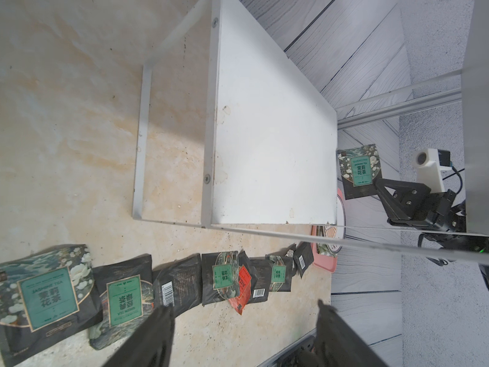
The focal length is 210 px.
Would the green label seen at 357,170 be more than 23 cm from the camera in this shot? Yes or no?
yes
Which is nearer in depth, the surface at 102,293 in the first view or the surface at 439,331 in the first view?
Of the surface at 102,293 in the first view and the surface at 439,331 in the first view, the one in front from the camera's view is the surface at 102,293 in the first view.
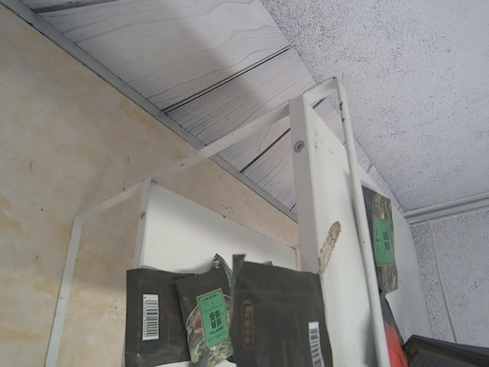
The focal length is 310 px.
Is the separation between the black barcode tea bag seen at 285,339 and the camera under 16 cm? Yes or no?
yes
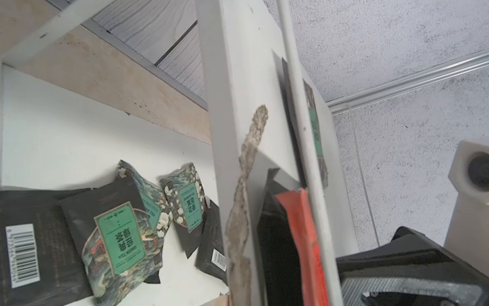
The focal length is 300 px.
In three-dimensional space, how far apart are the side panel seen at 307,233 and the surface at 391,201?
Straight-line distance, the side panel seen at 307,233 to the surface at 391,201: 80.3 cm.
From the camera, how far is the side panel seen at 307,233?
The image puts the side panel seen at 307,233 at a depth of 9.5 cm.
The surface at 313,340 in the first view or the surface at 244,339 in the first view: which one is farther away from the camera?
Between the surface at 313,340 in the first view and the surface at 244,339 in the first view, the one lying at greater depth is the surface at 313,340 in the first view.
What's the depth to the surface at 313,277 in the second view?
The camera is separated from the surface at 313,277 in the second view by 15.5 cm.
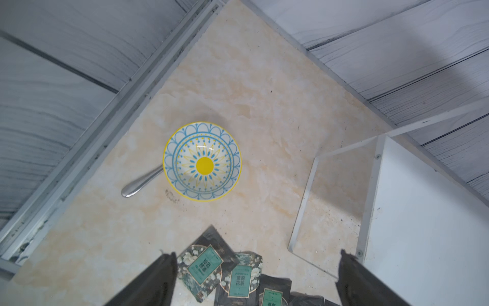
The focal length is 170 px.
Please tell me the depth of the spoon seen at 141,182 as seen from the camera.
The distance between the camera and the spoon seen at 141,182 comes out to 28.4 cm.
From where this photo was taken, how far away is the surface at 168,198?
The estimated depth of the surface at 168,198 from the camera is 29.4 cm.
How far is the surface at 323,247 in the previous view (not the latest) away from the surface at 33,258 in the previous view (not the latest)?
Taking depth into account, the surface at 323,247 in the previous view (not the latest) and the surface at 33,258 in the previous view (not the latest) are 18.6 cm apart.
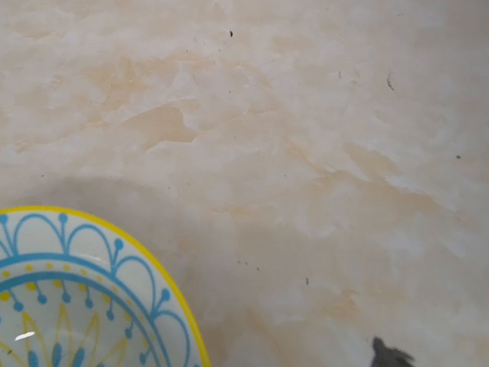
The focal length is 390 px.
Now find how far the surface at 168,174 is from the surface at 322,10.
The actual distance between the surface at 322,10 and the surface at 168,174 is close to 15.6 cm.
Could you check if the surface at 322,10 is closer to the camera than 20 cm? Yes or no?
no
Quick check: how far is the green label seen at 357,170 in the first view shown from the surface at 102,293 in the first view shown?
Going straight from the green label seen at 357,170 in the first view shown to the surface at 102,293 in the first view shown covers 42.6 cm.
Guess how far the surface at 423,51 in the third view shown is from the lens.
The camera sees the surface at 423,51 in the third view shown at a depth of 72.5 cm.
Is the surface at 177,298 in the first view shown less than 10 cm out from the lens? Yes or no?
no
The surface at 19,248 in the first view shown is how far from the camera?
The z-distance from the camera to the surface at 19,248 in the first view shown is 18.8 cm.
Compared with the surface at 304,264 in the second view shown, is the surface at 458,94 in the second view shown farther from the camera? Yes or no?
yes
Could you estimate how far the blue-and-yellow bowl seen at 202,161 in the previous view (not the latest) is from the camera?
Relative to the camera, the blue-and-yellow bowl seen at 202,161 in the previous view (not the latest) sits at a depth of 30.9 cm.
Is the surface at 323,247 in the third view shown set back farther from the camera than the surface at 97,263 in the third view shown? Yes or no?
no
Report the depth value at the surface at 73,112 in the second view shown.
The surface at 73,112 in the second view shown is at a depth of 43.5 cm.
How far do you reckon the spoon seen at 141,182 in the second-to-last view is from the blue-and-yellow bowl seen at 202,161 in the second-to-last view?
Measured in 3D, the distance from the spoon seen at 141,182 in the second-to-last view to the blue-and-yellow bowl seen at 202,161 in the second-to-last view is 10.4 cm.
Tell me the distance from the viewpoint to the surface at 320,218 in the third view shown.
The z-distance from the camera to the surface at 320,218 in the third view shown is 10.3 cm.
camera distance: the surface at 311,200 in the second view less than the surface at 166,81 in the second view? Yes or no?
yes
